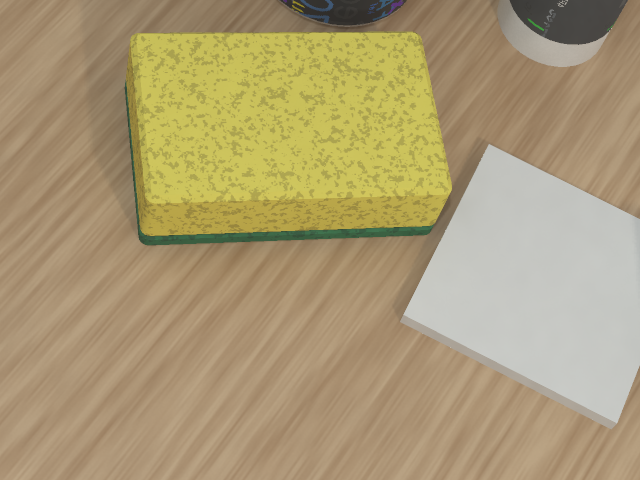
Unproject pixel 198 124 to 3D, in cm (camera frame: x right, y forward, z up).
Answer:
(-4.2, 50.9, 4.0)

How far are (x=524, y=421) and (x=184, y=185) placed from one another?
0.467ft

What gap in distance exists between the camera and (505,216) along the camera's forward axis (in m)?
0.545

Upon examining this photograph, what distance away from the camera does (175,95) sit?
513 millimetres

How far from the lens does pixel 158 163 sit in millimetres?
498

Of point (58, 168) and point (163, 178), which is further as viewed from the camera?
point (58, 168)

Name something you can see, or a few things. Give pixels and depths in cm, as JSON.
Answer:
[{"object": "tile", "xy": [538, 287], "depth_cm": 53.3}]

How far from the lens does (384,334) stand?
1.704ft

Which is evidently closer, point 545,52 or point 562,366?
point 562,366

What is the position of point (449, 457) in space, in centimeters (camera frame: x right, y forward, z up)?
(4.4, 50.2, -7.3)

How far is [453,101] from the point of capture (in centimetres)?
57.3

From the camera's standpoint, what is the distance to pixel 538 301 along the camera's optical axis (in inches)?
20.89

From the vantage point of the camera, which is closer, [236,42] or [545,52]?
[236,42]

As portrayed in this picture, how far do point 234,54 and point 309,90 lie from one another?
0.097 ft

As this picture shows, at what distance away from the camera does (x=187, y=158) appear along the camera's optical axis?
1.645 ft

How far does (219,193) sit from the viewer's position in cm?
49.7

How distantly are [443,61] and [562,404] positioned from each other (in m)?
0.147

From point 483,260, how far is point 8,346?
0.170 m
